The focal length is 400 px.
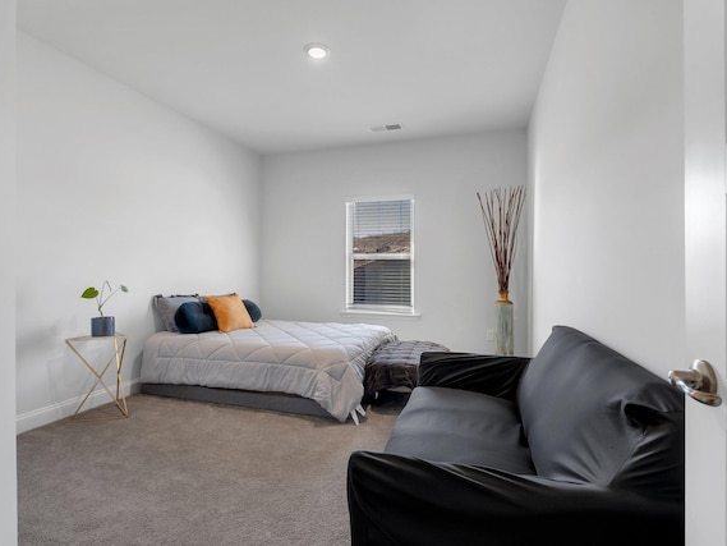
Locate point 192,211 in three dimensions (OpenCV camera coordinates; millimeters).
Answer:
(-1771, -635, 4093)

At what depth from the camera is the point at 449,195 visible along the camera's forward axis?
4.56m

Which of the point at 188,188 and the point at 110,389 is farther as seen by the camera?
the point at 188,188

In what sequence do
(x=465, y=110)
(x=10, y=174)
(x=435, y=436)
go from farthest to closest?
(x=465, y=110), (x=435, y=436), (x=10, y=174)

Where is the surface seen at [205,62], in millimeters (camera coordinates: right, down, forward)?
(-1187, -1579, 2963)

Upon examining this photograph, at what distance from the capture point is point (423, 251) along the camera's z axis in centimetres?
468

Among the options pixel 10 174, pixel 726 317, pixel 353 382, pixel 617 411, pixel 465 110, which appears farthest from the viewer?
pixel 465 110

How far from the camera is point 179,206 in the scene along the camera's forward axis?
393cm

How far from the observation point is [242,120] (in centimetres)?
412

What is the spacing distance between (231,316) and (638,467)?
3530 mm

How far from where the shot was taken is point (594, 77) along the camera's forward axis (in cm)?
178

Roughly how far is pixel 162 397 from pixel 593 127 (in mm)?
3587

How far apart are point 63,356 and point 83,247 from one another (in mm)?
813

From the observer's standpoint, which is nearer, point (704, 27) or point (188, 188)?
point (704, 27)

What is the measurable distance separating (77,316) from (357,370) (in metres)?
2.14

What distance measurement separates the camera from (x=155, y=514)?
5.67 feet

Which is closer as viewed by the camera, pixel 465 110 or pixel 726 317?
pixel 726 317

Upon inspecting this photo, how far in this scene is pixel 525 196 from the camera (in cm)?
426

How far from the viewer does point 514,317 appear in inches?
169

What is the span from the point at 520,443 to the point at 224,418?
6.98 feet

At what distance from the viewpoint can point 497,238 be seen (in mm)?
4339

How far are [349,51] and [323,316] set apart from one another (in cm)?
309

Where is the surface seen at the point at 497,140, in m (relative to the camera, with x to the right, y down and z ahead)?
(1.49, -1.47, 4.40)
